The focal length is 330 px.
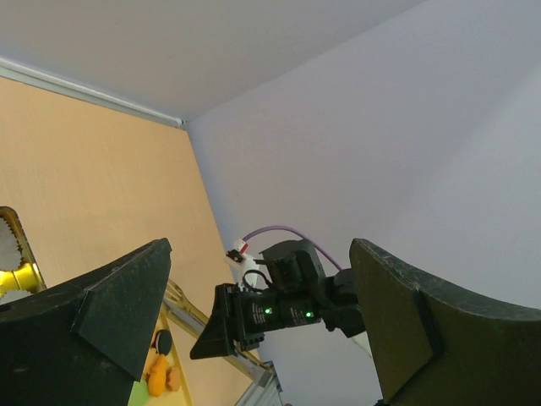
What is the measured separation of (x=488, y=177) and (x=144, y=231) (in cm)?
75.5

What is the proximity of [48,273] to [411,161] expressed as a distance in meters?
0.76

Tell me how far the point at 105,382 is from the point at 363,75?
2.821ft

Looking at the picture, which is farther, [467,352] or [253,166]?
[253,166]

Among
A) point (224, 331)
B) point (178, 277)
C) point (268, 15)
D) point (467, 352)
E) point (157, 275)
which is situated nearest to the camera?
point (467, 352)

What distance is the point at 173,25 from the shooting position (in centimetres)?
57.3

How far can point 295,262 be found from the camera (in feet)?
1.43

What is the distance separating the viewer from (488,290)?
0.74m

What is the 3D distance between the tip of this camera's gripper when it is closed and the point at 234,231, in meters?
0.80

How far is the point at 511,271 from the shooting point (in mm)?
725

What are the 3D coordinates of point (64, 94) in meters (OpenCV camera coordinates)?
(-0.381, -0.208, 0.599)

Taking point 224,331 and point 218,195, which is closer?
point 224,331

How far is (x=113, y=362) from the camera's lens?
3.78 inches

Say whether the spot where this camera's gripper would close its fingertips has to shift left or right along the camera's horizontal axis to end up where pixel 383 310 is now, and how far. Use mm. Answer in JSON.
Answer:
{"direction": "right", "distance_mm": 42}

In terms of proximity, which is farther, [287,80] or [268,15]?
[287,80]

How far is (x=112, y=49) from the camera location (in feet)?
1.91

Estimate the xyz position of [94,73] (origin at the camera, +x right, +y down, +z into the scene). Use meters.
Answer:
(-0.342, -0.257, 0.626)

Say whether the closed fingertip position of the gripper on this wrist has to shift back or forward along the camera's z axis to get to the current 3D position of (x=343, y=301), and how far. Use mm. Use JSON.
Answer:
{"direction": "forward", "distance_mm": 277}

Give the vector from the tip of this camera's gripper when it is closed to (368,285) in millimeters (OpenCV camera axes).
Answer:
(42, 13, -25)

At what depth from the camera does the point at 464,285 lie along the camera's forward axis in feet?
2.50

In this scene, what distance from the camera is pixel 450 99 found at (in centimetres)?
75.4

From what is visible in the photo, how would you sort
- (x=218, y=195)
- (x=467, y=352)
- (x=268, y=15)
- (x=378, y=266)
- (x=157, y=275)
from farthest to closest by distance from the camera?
(x=218, y=195), (x=268, y=15), (x=157, y=275), (x=378, y=266), (x=467, y=352)

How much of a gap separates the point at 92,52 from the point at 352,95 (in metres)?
0.57

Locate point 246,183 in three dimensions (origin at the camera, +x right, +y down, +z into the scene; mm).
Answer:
(-75, -67, 931)

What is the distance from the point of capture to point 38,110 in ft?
1.76

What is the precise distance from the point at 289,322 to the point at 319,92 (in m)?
0.61

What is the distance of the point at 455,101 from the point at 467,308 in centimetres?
82.4
